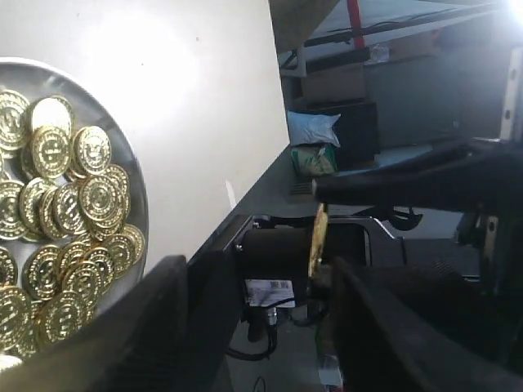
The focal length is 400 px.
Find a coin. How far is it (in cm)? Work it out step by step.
Position in the image: (38, 275)
Endpoints: (40, 299), (41, 247)
Apparent span = √((41 - 40)² + (299 - 247)²) = 52 px
Actual span ≈ 3.2 cm
Depth = focal length × actual span / apparent span = 400 × 3.2 / 52 = 24.6 cm
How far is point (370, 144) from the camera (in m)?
3.901
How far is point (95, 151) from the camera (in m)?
0.301
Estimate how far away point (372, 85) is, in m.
3.697
